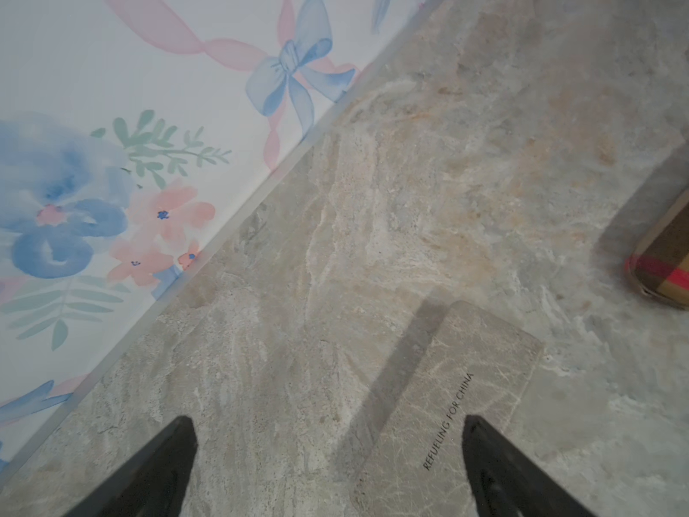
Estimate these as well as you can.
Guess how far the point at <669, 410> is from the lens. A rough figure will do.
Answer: about 20 cm
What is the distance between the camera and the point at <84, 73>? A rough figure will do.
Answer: about 24 cm
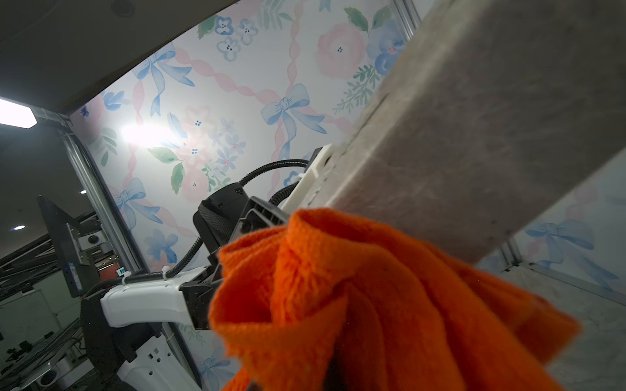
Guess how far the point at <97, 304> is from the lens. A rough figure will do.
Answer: about 33 cm
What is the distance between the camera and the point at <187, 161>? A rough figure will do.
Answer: about 64 cm
